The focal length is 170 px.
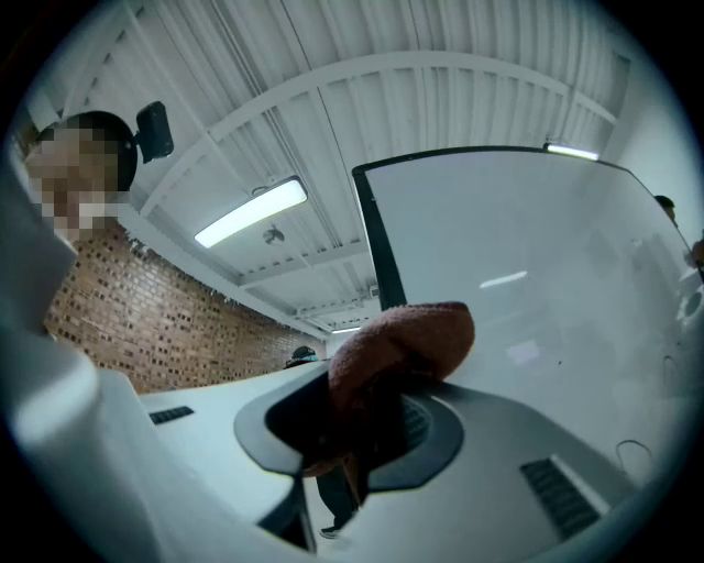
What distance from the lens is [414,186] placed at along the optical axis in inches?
8.07

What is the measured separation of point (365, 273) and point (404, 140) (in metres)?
2.029

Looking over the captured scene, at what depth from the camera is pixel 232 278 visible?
229.0cm

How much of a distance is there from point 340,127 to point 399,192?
132.4cm

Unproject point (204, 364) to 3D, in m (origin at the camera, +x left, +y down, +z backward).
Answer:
(1.744, 1.030, -1.480)

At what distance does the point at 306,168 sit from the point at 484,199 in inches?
59.12

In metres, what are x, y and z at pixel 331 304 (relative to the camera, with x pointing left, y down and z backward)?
(0.377, 0.534, -3.461)

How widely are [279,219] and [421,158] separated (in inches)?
70.20

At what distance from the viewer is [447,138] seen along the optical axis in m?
1.065

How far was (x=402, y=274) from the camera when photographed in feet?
0.509

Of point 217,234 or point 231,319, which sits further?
point 231,319

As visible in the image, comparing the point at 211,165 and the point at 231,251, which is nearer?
the point at 211,165

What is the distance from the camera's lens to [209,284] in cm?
186.1

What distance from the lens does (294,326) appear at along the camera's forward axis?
11.868 ft

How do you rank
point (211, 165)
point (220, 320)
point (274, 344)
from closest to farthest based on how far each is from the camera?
1. point (211, 165)
2. point (220, 320)
3. point (274, 344)

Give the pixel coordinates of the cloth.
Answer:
[400, 342]

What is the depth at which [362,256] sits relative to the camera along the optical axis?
210.3 centimetres

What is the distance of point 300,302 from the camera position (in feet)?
11.258
